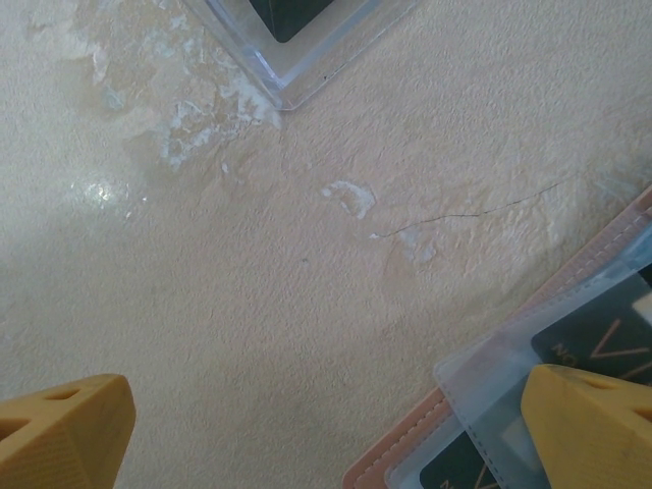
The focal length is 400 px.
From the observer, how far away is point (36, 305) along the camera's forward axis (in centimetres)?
13.2

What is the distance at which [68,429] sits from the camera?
73mm

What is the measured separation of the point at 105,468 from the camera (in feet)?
0.277

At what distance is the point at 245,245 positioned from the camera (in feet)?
0.390

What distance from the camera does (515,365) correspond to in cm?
9.5

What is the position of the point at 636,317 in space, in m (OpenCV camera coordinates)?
(0.068, 0.016, 0.085)

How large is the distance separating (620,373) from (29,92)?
20.0cm

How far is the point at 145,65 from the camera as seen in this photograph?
0.134 m

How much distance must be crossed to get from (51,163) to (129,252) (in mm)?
47

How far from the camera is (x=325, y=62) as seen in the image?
11.9 centimetres

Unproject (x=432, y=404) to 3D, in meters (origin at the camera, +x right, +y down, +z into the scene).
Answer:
(0.028, 0.042, 0.102)

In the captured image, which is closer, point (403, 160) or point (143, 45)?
point (403, 160)

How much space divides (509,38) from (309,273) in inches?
3.39

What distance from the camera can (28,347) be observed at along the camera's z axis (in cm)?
13.1

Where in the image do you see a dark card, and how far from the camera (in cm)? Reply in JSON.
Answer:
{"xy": [601, 341], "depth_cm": 8.7}

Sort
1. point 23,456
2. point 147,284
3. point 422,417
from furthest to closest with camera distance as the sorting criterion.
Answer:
point 147,284
point 422,417
point 23,456

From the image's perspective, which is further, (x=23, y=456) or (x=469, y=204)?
(x=469, y=204)

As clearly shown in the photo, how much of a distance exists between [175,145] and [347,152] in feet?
0.186
